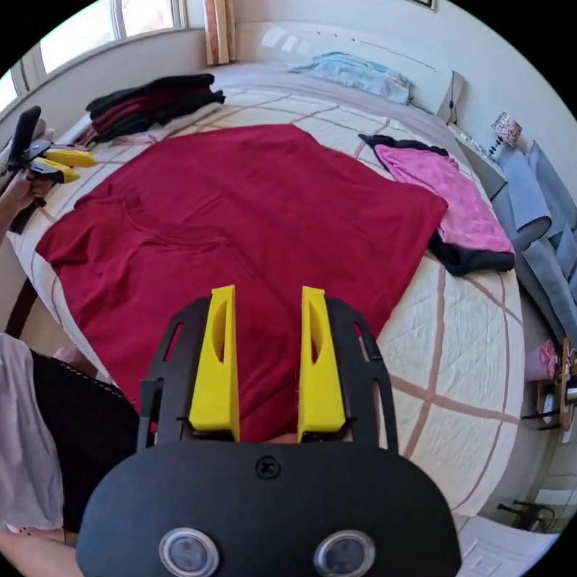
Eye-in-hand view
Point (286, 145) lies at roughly 0.34 m from the camera.
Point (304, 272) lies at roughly 0.22 m from the camera.
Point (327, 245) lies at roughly 0.24 m from the camera.
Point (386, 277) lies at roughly 0.23 m from the camera.
